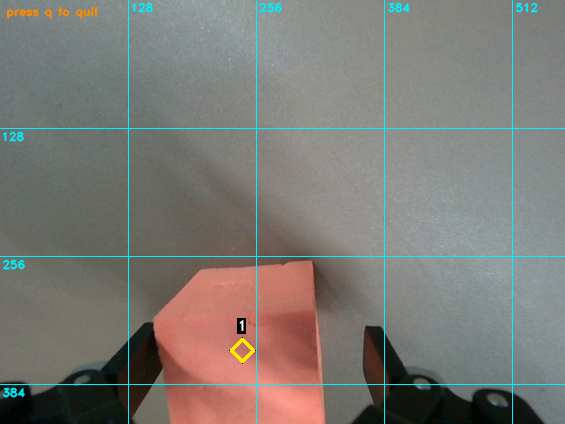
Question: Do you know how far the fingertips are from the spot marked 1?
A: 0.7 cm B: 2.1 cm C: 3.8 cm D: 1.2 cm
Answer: C

